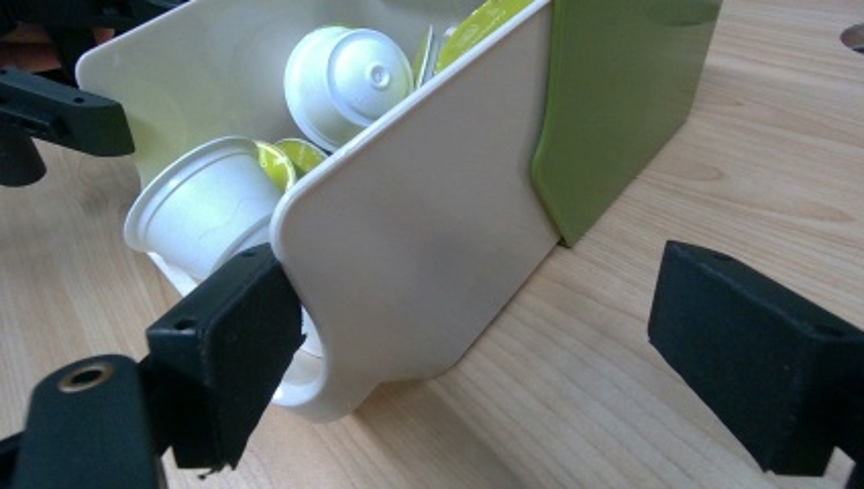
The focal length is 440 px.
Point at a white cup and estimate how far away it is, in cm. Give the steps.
Position in the image: (202, 208)
Opposite edges: (138, 250), (264, 174)
Size in pixels = √((264 − 138)² + (250 − 174)²) = 147 px
Actual size ≈ 5.5 cm
Depth = focal length × actual size / size in pixels = 440 × 5.5 / 147 = 16.5 cm
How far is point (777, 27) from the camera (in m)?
0.290
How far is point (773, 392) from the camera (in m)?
0.065
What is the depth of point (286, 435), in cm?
16.8
